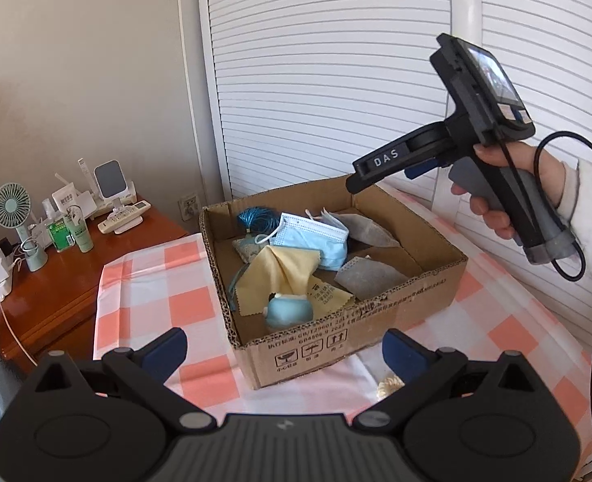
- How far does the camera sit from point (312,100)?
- Approximately 65.4 cm.
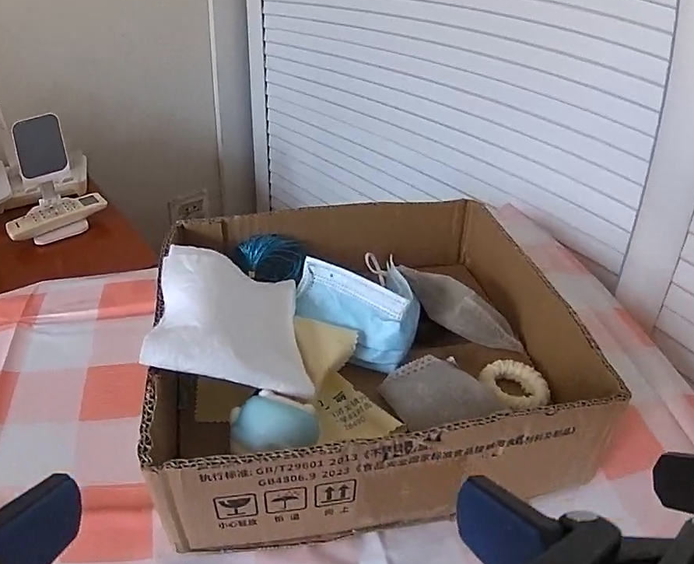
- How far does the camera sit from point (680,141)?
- Approximately 41.8 cm.
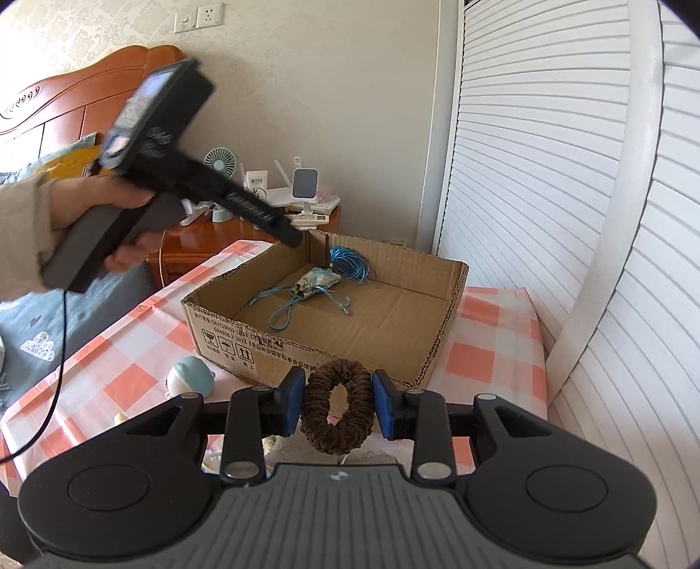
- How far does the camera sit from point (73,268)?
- Approximately 16.3 cm.
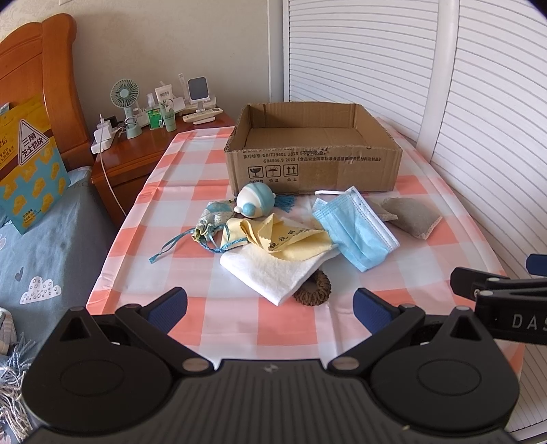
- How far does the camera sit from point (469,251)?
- Approximately 27.6 cm.
